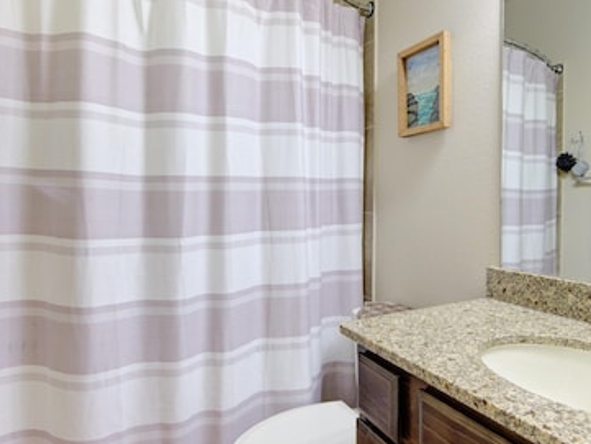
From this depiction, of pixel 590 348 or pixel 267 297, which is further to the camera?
pixel 267 297

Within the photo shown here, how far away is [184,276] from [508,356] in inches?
39.8

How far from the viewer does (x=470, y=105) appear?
47.4 inches

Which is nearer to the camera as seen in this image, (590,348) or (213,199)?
(590,348)

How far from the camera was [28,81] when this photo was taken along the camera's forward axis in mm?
1299

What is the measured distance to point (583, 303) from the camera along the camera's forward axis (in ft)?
2.93

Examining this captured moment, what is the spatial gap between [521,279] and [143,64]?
4.48 ft

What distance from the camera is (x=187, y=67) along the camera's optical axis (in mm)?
1363

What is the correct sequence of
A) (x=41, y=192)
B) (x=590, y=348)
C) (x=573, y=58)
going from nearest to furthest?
(x=590, y=348)
(x=573, y=58)
(x=41, y=192)

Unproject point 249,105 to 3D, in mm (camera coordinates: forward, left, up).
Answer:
(1453, 152, 425)

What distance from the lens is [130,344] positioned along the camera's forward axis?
1368 millimetres

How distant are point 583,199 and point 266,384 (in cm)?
125

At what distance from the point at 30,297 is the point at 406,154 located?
1.32m

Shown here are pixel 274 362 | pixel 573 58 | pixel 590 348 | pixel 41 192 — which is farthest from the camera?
pixel 274 362

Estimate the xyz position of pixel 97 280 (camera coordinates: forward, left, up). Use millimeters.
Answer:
(1305, 575, -173)

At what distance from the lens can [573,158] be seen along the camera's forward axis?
0.95 m

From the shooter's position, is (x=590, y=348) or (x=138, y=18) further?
(x=138, y=18)

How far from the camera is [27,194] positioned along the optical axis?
130cm

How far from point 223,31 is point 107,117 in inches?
18.8

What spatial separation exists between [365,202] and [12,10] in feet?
4.47

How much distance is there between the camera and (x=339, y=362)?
170 cm

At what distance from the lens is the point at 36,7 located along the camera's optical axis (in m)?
1.28

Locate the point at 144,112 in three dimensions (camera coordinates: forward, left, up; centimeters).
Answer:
(137, 48, 36)
